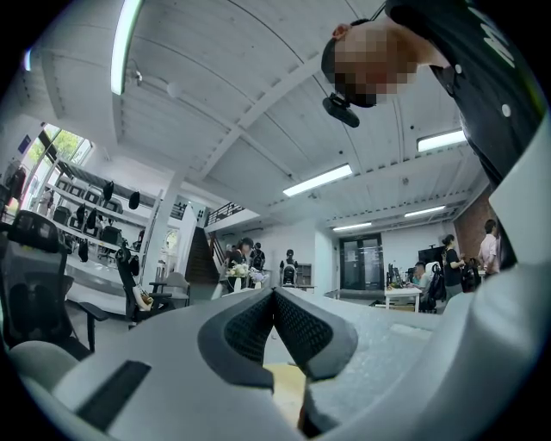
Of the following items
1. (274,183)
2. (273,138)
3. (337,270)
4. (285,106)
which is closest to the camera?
(285,106)

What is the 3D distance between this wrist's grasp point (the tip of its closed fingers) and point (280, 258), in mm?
4556

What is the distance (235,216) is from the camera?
5.13 m

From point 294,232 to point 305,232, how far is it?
0.43 meters

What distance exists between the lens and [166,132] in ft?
5.10

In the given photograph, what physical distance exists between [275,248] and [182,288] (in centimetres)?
327.2

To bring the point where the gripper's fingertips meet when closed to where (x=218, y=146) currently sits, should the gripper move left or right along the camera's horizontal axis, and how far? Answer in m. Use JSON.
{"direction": "left", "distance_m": 0.934}

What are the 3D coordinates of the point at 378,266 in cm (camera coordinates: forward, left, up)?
(443.4, -428.2, -187.7)

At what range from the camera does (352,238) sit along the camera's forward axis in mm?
5433

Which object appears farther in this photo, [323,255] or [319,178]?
[323,255]

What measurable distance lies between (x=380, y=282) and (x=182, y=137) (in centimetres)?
748.0

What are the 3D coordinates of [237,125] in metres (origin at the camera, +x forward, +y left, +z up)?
(1.389, 0.477, 1.211)

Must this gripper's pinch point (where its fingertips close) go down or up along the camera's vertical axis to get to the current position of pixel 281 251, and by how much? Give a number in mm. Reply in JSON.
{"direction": "down", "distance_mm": 1033}

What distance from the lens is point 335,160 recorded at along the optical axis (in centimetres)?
202.0

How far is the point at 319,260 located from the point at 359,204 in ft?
6.78

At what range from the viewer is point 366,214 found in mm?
3689

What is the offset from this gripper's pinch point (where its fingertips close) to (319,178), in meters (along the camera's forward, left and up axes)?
(1.800, -0.684, 0.717)

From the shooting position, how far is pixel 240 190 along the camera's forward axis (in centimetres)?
322.8

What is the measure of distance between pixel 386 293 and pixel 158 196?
4.08 metres

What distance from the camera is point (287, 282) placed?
9.337ft

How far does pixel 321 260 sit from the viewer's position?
13.263 ft

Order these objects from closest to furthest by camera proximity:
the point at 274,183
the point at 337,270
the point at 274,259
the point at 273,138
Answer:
the point at 273,138 → the point at 274,183 → the point at 274,259 → the point at 337,270

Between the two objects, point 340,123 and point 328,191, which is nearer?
point 340,123

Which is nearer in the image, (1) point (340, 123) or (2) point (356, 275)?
(1) point (340, 123)

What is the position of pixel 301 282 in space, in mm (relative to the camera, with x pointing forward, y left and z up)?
(3504, -761, -1741)

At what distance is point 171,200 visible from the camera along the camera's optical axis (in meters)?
2.12

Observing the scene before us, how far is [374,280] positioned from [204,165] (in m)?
6.93
